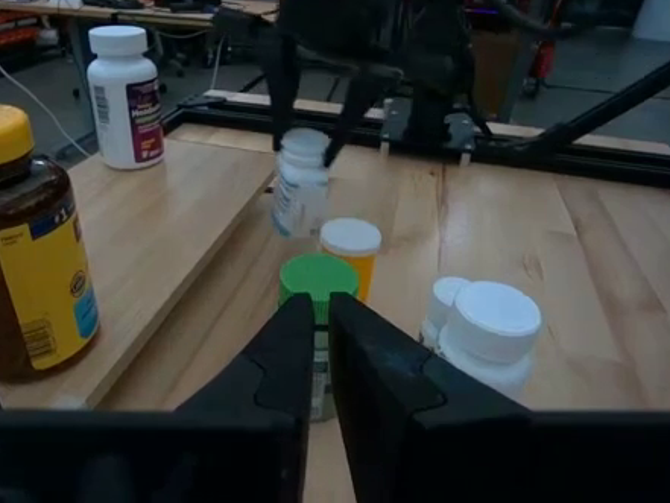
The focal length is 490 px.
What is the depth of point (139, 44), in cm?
45.2
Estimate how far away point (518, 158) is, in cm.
65.6
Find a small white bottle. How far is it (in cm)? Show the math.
Pixel: (122, 72)
Edge pixels: (117, 26), (132, 168)
Apparent size = √((132 − 117)² + (168 − 26)²) = 143 px
True size ≈ 13.2 cm
Distance = focal length × true size / apparent size = 490 × 13.2 / 143 = 45.2 cm
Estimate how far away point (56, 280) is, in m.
0.248
